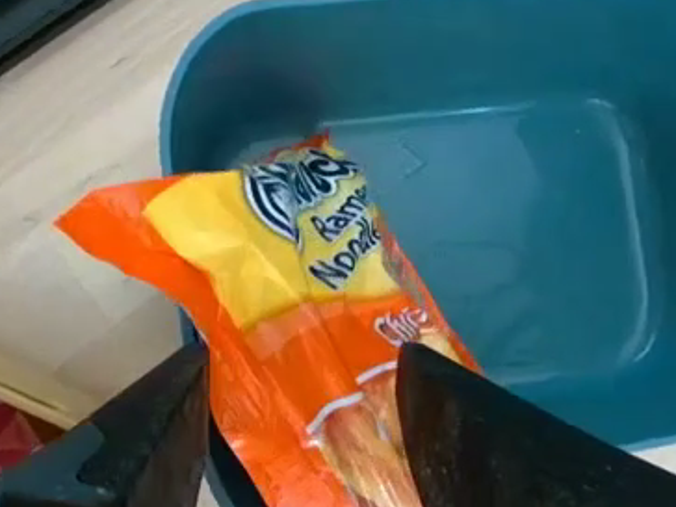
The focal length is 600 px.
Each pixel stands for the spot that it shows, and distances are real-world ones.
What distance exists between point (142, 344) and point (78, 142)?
7.9 centimetres

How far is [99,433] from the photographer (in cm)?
6.6

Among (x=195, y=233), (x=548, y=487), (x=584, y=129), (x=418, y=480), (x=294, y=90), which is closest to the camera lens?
(x=548, y=487)

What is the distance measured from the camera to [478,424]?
3.09 inches

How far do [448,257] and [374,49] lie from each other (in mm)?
92

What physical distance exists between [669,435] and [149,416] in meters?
0.199

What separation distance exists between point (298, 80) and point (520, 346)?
13.7 centimetres

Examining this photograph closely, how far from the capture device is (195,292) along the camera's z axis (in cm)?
11.9

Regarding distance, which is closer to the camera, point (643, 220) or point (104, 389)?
point (104, 389)

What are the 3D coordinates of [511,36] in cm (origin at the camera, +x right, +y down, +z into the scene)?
(5.3, -6.8, 19.9)

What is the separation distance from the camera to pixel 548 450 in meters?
0.070

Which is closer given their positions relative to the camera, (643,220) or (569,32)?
(569,32)

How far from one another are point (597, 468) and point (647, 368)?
0.213 m

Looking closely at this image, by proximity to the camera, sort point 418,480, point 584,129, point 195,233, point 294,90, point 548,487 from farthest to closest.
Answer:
point 584,129 → point 294,90 → point 195,233 → point 418,480 → point 548,487

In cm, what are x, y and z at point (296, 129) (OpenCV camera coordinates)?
(-1.7, -4.7, 22.9)

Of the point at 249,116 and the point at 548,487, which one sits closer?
the point at 548,487

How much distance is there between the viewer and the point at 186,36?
225 mm

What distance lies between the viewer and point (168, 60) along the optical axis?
22.3cm

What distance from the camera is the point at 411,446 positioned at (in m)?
0.099

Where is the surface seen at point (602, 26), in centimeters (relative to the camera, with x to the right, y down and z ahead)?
(8.4, -7.3, 20.8)

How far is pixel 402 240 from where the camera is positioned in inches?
9.47

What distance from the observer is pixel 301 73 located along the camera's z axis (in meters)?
0.193

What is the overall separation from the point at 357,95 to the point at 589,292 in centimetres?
12.5
